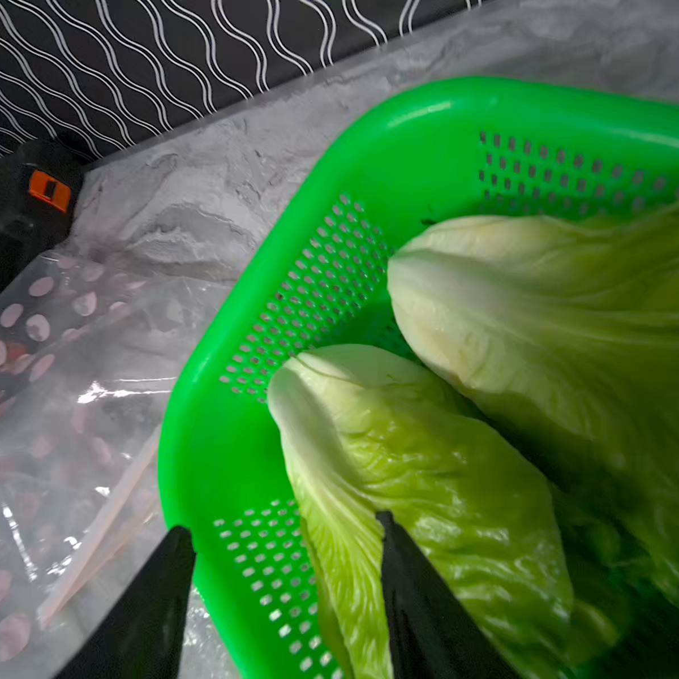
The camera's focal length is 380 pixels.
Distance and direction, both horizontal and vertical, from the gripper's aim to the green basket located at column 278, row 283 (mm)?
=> left: 8 mm and up: 13 mm
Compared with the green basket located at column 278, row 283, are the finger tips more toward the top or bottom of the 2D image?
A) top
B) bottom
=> B
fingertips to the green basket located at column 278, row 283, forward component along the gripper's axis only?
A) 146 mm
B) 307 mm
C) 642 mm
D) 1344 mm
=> A
